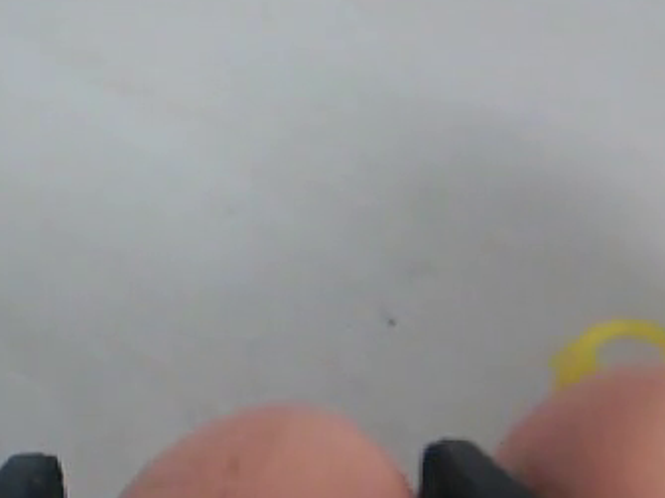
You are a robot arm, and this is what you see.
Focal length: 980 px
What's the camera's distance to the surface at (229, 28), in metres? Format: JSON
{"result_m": 0.276}
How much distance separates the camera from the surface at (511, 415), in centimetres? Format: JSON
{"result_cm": 19.8}
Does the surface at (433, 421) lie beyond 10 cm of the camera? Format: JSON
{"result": true}
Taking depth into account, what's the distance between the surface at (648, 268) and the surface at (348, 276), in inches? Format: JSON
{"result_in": 2.5}
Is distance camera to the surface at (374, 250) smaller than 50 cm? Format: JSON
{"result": true}
